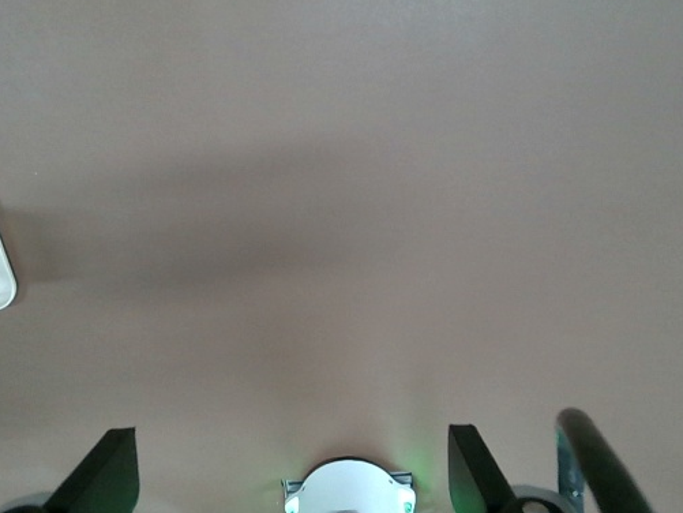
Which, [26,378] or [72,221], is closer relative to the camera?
[72,221]

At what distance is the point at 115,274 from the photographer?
25.73 inches

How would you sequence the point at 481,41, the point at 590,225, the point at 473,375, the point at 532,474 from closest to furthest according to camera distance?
the point at 481,41 → the point at 590,225 → the point at 473,375 → the point at 532,474

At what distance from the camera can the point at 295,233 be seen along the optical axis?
0.63 metres

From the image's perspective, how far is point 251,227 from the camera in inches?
24.85

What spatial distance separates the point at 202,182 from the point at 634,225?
51.2cm

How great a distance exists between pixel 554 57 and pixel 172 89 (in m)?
0.42

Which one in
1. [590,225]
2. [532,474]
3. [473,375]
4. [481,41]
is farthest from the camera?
[532,474]

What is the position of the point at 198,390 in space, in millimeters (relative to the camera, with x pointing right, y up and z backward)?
(-194, -182, -713)

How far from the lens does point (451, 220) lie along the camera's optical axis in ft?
2.06

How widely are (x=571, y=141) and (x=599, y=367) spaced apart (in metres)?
0.30

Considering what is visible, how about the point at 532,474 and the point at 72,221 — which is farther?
the point at 532,474

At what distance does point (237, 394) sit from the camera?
2.346ft

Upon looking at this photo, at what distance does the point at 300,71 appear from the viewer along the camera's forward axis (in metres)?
0.57

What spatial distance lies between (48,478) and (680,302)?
902mm

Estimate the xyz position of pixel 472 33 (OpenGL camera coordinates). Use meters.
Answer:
(0.138, 0.236, -0.554)

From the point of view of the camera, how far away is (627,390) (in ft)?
2.32

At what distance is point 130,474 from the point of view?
0.476ft

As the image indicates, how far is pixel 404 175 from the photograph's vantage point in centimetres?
60.8

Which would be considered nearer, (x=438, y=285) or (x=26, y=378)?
(x=438, y=285)

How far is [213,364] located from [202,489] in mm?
213

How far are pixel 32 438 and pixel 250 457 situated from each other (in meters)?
0.31

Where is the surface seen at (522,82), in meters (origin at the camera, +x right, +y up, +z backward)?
(0.197, 0.189, -0.571)
